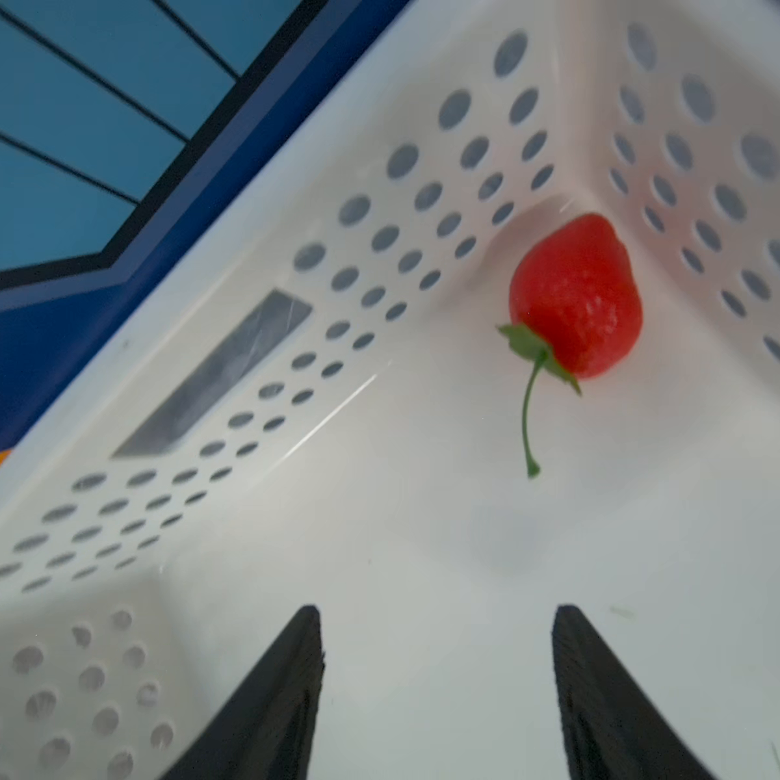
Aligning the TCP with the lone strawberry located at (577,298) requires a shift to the right.
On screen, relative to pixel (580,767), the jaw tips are higher.
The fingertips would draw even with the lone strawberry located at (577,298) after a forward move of 5.3 cm.
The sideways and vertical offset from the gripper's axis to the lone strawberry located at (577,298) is 3.7 cm right and 5.4 cm up.
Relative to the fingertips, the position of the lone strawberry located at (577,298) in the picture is higher.
